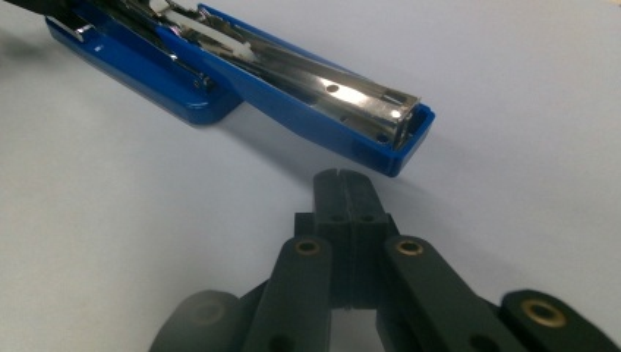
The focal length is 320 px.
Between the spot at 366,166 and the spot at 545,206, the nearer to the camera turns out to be the spot at 366,166.
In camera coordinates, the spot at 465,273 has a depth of 10.6 cm.
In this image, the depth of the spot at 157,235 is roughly 11.5 cm.
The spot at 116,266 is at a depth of 10.9 cm.
